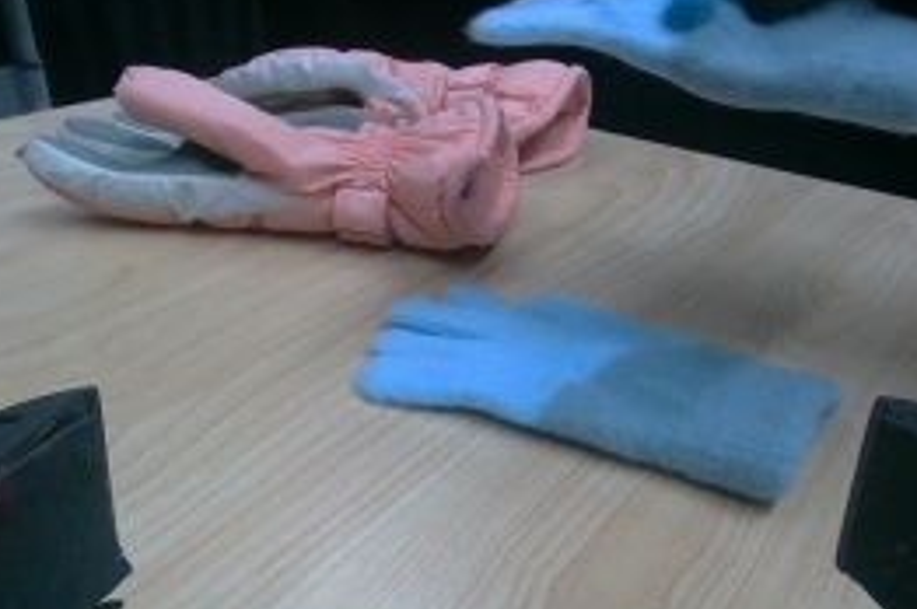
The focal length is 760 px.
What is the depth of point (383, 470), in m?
0.203
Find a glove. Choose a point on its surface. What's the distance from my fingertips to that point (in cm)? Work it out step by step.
Where the fingertips would meet: at (470, 446), depth ≈ 11.4 cm
Glove: at (568, 369), depth ≈ 22.8 cm
Forward = object depth - fingertip depth = 22.8 - 11.4 = 11.4 cm
Right of the fingertips ≈ 3.9 cm
Down from the fingertips ≈ -1.6 cm
Total distance = sqrt(forward^2 + right^2 + down^2) = sqrt(11.4^2 + 3.9^2 + (-1.6)^2) = 12.2 cm
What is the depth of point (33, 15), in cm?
141.2
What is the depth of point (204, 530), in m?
0.183
